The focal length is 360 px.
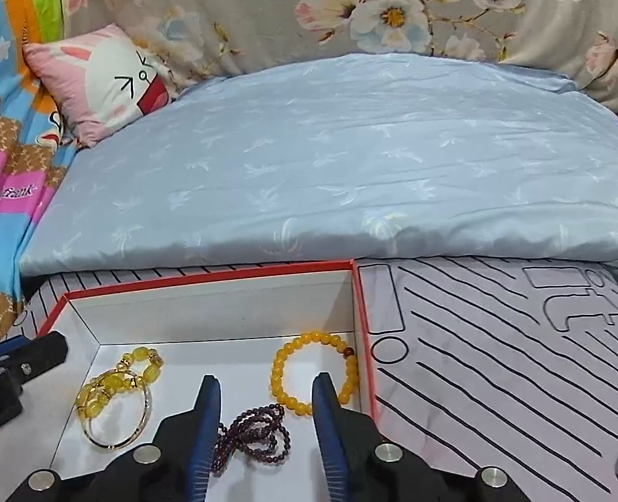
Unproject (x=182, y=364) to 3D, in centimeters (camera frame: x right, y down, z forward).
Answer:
(-9.5, 8.5, 24.8)

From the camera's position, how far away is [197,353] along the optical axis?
0.255 metres

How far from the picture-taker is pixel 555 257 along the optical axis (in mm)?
283

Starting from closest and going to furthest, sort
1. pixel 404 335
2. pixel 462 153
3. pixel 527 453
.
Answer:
pixel 527 453 < pixel 404 335 < pixel 462 153

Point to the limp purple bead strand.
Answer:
(258, 433)

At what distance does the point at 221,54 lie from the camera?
921 millimetres

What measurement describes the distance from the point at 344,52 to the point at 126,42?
2.054 feet

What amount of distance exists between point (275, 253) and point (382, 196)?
4.64 inches

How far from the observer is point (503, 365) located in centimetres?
21.3

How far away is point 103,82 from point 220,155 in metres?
0.527

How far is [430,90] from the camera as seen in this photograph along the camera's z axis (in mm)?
684

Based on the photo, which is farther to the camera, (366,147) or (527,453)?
(366,147)

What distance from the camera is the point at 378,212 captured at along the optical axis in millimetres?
313

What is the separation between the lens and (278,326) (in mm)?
253

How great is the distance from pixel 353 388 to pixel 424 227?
15.2 cm

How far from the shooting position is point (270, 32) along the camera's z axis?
87.5 centimetres

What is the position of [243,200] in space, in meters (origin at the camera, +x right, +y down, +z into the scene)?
(-0.067, -0.054, 0.369)

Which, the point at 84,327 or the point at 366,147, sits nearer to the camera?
the point at 84,327
